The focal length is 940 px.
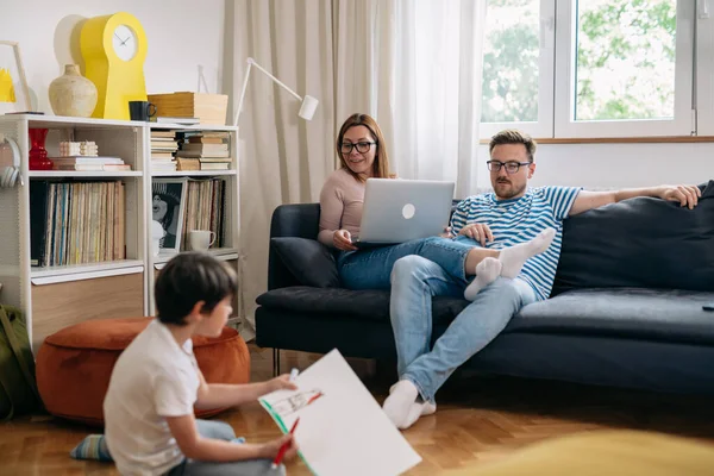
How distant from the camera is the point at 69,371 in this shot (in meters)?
3.12

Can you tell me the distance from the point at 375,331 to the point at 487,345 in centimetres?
44

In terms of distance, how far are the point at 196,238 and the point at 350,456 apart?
8.02 feet

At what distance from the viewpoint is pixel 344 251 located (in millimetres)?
3865

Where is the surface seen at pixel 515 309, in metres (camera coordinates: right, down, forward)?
(0.56, 0.25, 3.28)

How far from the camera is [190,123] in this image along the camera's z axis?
413 cm

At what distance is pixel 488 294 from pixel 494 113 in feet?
5.38

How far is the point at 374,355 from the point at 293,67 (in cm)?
196

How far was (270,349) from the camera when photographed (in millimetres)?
4441

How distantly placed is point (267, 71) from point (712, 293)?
2.38 metres

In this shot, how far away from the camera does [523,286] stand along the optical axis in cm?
337

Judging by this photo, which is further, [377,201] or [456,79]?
[456,79]

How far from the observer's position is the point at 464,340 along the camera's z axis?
3.20m

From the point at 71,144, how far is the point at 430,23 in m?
1.86

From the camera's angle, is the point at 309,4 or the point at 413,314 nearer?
the point at 413,314

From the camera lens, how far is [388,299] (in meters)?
3.47

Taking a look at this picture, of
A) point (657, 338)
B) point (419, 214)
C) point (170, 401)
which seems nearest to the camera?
point (170, 401)

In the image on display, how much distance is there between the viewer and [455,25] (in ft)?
14.8

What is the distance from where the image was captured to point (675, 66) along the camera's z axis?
4.18 metres

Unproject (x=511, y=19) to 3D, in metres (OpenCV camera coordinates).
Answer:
(0.75, -1.06, 4.55)

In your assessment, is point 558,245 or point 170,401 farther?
point 558,245

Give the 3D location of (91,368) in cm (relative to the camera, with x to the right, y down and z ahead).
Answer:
(-88, 43, 310)

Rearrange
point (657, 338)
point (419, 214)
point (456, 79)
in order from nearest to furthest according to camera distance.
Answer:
1. point (657, 338)
2. point (419, 214)
3. point (456, 79)
